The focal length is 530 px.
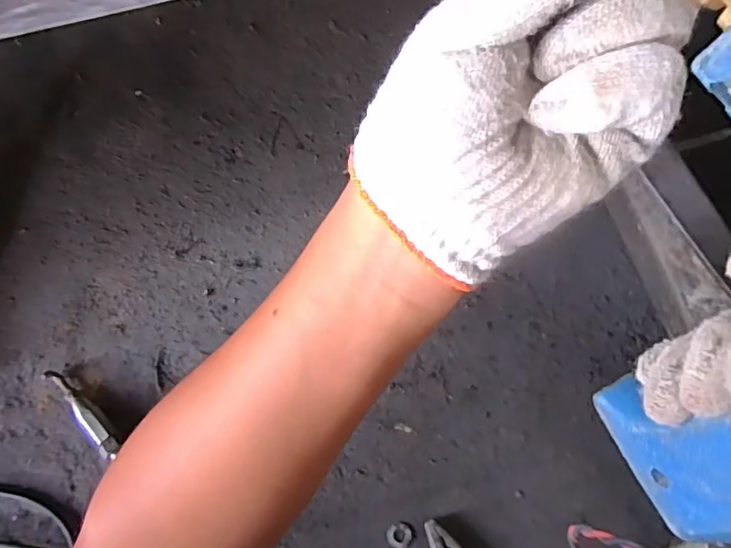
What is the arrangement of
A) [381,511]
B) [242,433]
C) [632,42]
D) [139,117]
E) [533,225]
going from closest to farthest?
[632,42]
[533,225]
[242,433]
[381,511]
[139,117]

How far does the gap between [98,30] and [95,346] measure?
0.377 meters

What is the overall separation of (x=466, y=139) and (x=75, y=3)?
12.7 cm

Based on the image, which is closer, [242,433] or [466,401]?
[242,433]

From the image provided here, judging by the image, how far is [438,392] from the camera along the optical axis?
0.565 m

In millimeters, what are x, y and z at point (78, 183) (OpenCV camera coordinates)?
(-326, -102, 560)

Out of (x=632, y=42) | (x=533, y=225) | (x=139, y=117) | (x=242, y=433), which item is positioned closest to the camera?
(x=632, y=42)

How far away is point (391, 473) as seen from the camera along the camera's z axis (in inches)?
21.35

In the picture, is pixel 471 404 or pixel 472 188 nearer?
pixel 472 188

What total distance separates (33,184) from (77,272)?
0.375 ft

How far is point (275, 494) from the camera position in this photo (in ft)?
0.796

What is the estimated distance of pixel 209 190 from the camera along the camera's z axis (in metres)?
0.583

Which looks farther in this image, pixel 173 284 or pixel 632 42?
pixel 173 284

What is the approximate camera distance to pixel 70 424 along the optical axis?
52.1 centimetres

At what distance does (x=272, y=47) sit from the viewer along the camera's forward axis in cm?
62.2

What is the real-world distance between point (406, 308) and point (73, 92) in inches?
22.50

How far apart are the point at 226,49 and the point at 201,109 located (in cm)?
8.6

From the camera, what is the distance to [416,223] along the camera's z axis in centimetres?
19.6

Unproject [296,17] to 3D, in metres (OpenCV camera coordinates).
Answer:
(-0.087, -0.318, 0.635)

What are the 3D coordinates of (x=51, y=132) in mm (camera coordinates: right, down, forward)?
(-369, -167, 573)

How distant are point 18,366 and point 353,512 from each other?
1.252 ft

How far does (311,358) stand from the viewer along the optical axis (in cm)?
22.2

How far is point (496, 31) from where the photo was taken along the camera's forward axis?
166mm
